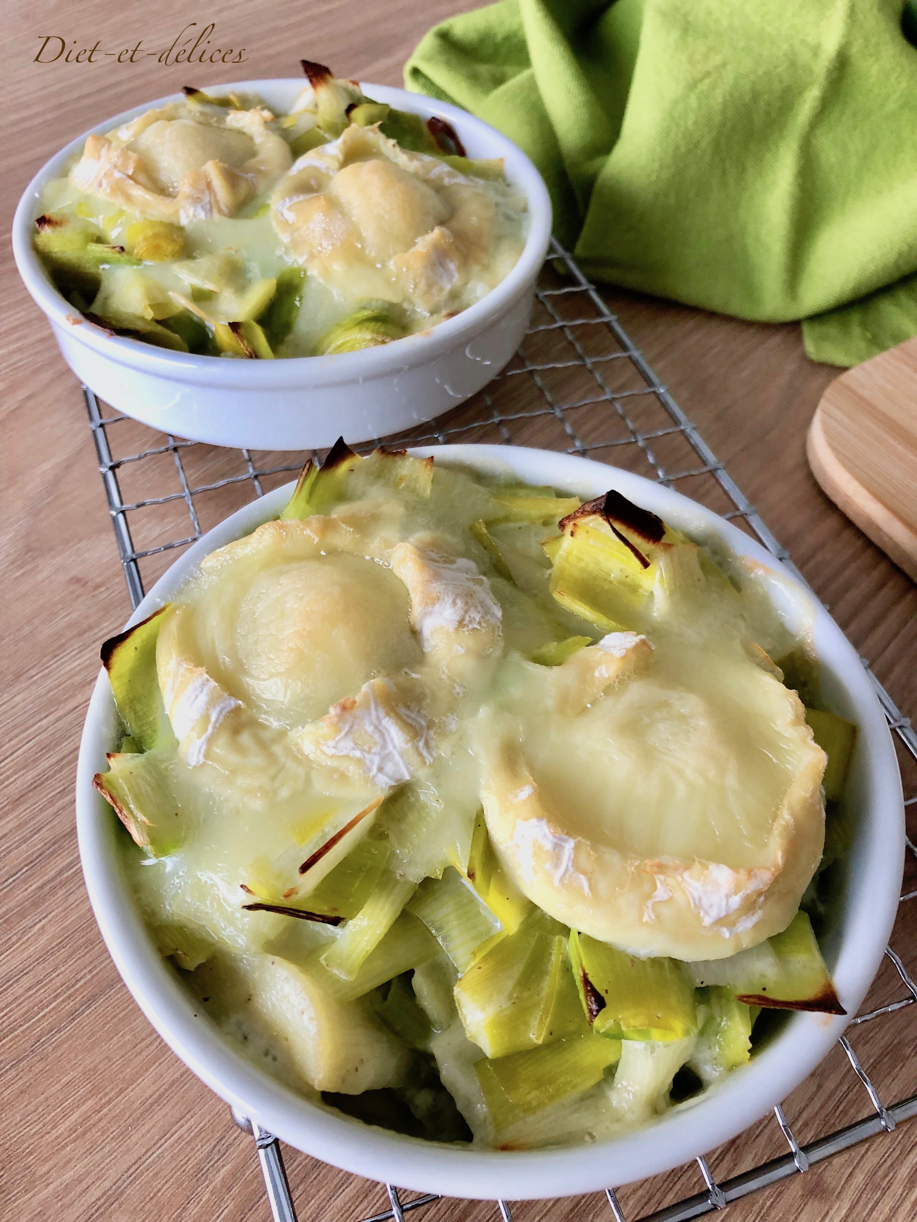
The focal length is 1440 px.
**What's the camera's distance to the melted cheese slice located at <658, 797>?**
25.2 cm.

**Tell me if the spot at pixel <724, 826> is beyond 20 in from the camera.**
No.

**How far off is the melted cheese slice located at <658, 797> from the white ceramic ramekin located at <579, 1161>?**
6.2 cm.

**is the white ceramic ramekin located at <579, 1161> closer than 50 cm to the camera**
Yes.

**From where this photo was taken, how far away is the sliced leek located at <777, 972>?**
25.5 cm.

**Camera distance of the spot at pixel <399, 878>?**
25.8 cm.

